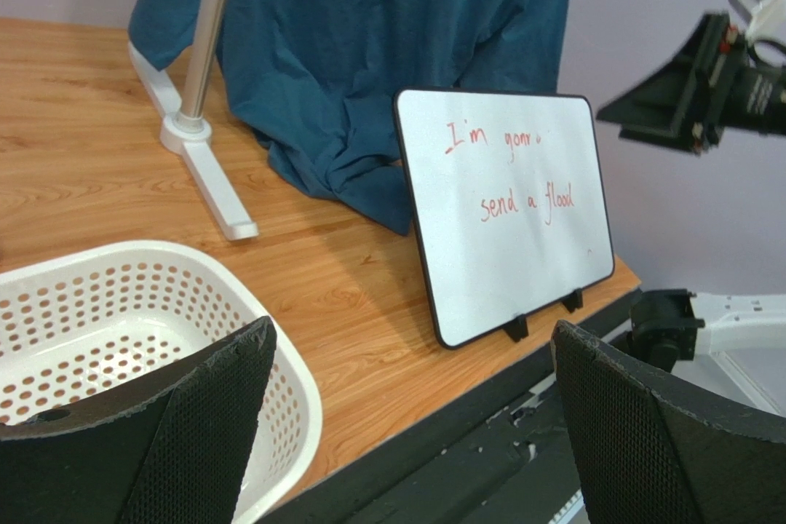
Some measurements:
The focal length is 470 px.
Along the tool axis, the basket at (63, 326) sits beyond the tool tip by 0.124 m.
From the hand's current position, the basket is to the left.
